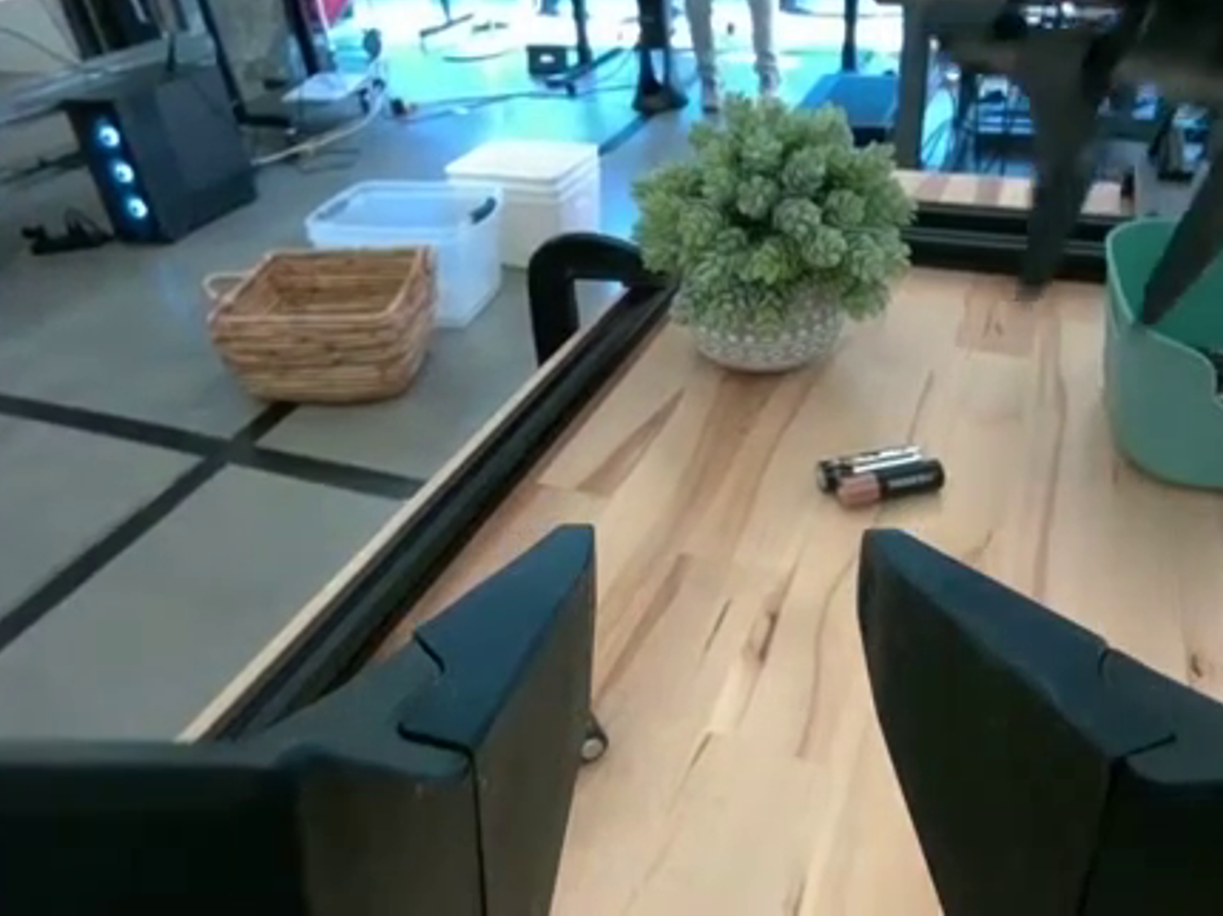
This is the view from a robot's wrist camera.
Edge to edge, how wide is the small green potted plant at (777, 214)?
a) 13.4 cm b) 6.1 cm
a) 13.4 cm
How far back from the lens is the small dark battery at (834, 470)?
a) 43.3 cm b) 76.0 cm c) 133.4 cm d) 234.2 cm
a) 43.3 cm
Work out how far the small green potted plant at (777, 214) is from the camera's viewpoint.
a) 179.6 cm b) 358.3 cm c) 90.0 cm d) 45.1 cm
d) 45.1 cm
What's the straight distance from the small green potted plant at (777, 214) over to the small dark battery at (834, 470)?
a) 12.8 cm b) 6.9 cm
a) 12.8 cm
